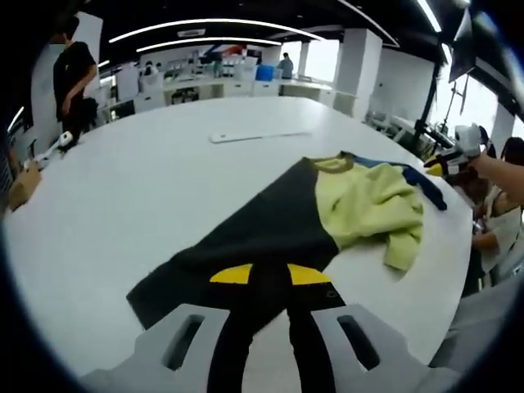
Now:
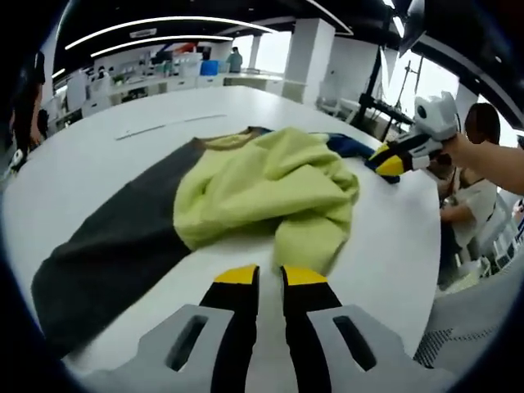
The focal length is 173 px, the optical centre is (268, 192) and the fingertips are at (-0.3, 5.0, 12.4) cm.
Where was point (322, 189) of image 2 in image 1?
[409, 215]
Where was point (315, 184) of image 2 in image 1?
[404, 210]
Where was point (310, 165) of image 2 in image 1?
[399, 196]
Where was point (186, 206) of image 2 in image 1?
[327, 220]
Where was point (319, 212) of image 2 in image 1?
[406, 230]
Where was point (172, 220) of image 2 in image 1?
[325, 231]
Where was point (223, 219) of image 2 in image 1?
[363, 231]
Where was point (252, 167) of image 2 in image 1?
[367, 194]
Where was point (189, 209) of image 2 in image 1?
[329, 222]
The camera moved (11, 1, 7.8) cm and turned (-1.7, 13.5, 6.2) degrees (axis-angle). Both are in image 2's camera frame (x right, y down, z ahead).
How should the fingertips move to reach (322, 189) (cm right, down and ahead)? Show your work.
Same point in image 1: (409, 215)
Lens distortion: too large to triangulate
Depth by eye ≈ 16.2 cm
Right of the camera ≈ 5.3 cm
Down from the camera ≈ -0.3 cm
Offset = (right, down, depth) - fingertips = (5.3, -0.3, 16.2) - (-0.3, 5.0, 12.4) = (5.6, -5.3, 3.8) cm
Between the fingers? no
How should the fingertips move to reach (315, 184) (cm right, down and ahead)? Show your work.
Same point in image 1: (404, 210)
Lens distortion: too large to triangulate
Depth by eye ≈ 16.8 cm
Right of the camera = (x - centre x) × depth / focal length = (315 - 268) × 16.8 / 173 = 4.6 cm
Down from the camera = (y - centre y) × depth / focal length = (184 - 192) × 16.8 / 173 = -0.8 cm
Offset = (right, down, depth) - fingertips = (4.6, -0.8, 16.8) - (-0.3, 5.0, 12.4) = (4.9, -5.8, 4.4) cm
Between the fingers? no
